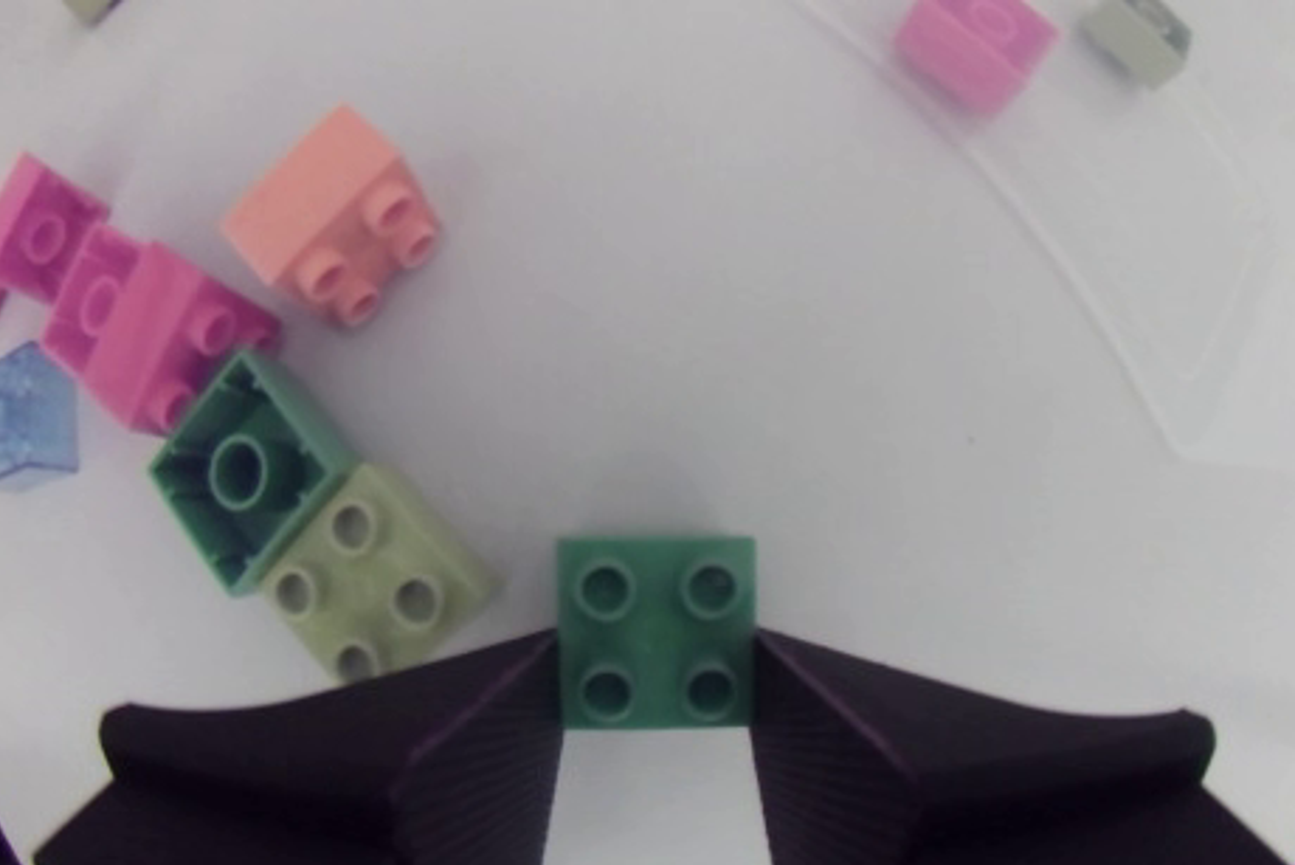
Quick check: width of the dark green four-stud brick located at (657, 629)? I need it in millimeters.
approximately 31 millimeters

What's the camera's distance to the lime brick located at (375, 579)? I need it in millimeters.
approximately 96 millimeters

